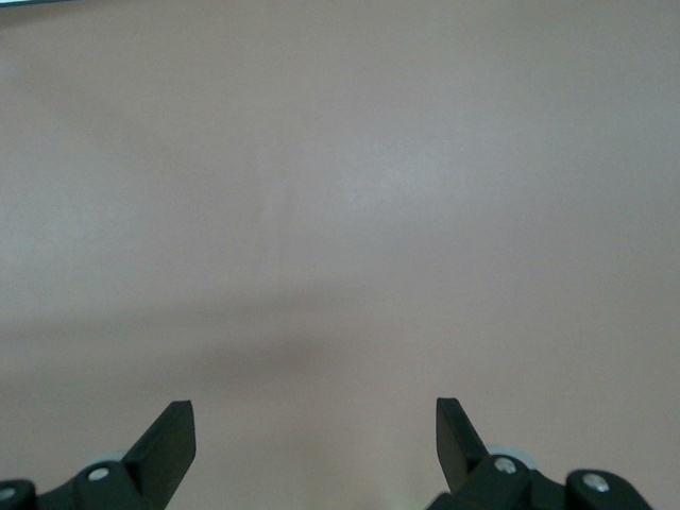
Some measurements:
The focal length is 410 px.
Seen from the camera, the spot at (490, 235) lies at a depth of 67.5 cm.
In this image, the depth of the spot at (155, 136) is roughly 66.5 cm.
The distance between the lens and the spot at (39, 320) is 69.3 cm.
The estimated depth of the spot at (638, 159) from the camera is 66.2 cm.
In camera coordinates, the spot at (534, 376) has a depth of 69.4 cm.
